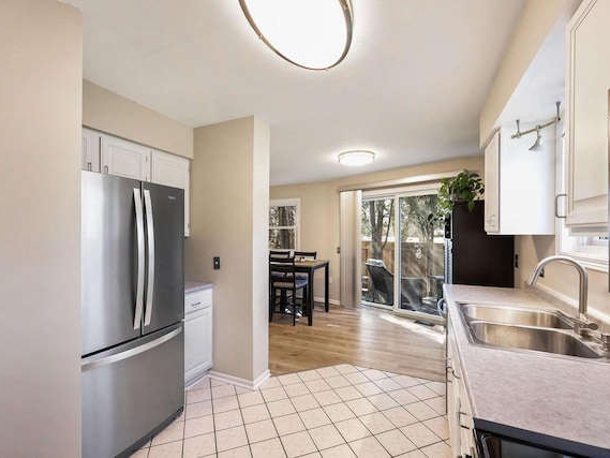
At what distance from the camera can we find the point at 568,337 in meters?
1.27

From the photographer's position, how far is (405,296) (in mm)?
4550

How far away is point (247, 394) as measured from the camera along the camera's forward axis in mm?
2277

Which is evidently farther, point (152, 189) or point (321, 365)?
point (321, 365)

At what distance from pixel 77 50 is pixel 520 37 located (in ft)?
6.80

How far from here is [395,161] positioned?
3.98 m

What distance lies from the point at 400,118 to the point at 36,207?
8.39ft

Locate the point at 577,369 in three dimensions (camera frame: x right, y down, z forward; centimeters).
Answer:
(92, 48, 95)

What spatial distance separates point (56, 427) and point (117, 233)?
36.7 inches

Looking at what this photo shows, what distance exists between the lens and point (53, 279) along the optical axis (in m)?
1.15

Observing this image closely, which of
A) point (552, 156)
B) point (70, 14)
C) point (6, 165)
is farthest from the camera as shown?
point (552, 156)

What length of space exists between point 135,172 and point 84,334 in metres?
1.30

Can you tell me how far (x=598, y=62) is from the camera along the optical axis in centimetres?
79

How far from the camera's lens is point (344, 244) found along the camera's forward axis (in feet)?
16.3

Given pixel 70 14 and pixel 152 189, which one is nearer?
pixel 70 14

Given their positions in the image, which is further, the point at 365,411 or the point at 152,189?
the point at 365,411

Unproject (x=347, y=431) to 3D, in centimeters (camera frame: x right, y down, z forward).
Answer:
(29, 138, 187)

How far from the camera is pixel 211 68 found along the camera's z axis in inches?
66.2

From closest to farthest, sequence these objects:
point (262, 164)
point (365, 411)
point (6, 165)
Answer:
point (6, 165), point (365, 411), point (262, 164)

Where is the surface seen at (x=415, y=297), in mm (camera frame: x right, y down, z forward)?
(1779, 1109, 4460)

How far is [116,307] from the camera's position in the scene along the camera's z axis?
1529 mm

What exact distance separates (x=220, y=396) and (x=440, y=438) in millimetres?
1647

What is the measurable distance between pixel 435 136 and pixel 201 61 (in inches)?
95.4
